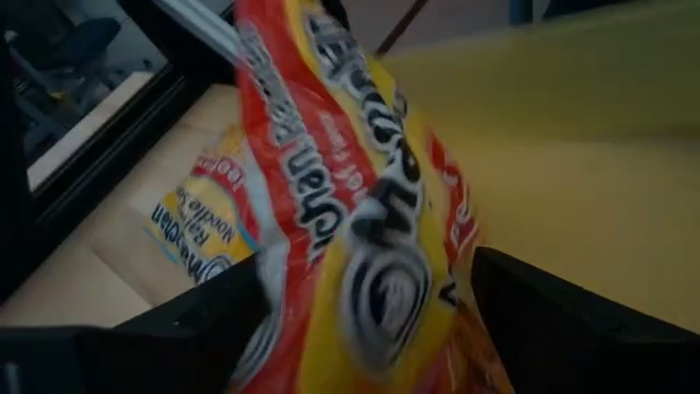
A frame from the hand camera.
the point at <330, 296>/the tray at <120, 236> closer to camera: the point at <330, 296>
the point at <347, 122> z-depth: 9.1 cm
depth reading for the point at <680, 293>: 13.3 cm
distant one of the point at <561, 351>, the point at <224, 112>: the point at <224, 112>
the point at <146, 245> depth value: 25.7 cm
